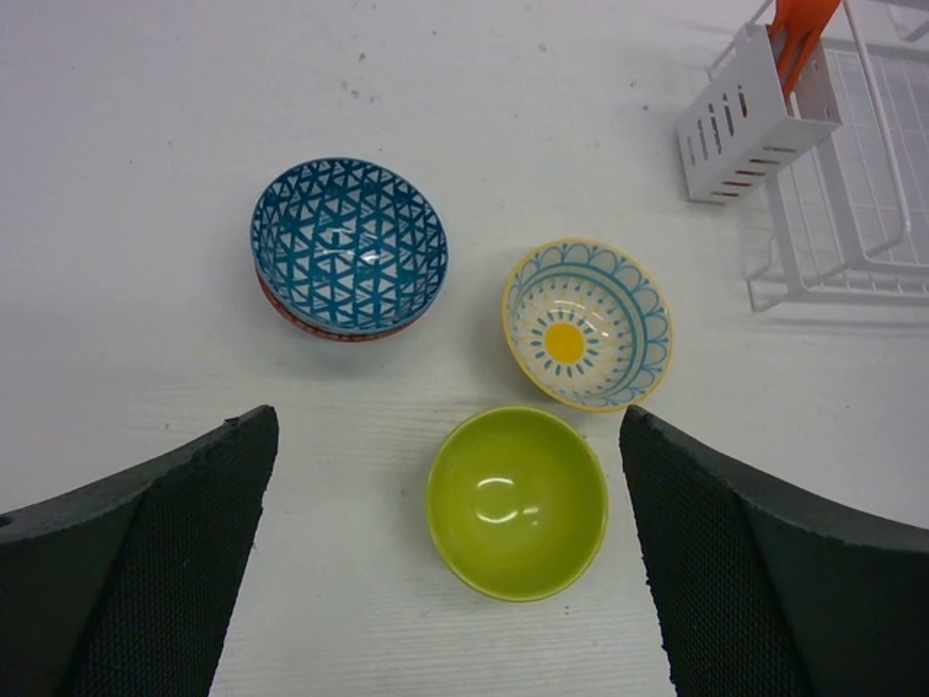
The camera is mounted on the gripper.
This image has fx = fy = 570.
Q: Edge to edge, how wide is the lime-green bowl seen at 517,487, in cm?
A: From the image, the width of the lime-green bowl seen at 517,487 is estimated at 10.9 cm.
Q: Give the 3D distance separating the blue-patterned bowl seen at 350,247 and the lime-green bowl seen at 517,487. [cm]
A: In the real scene, the blue-patterned bowl seen at 350,247 and the lime-green bowl seen at 517,487 are separated by 19.6 cm, point to point.
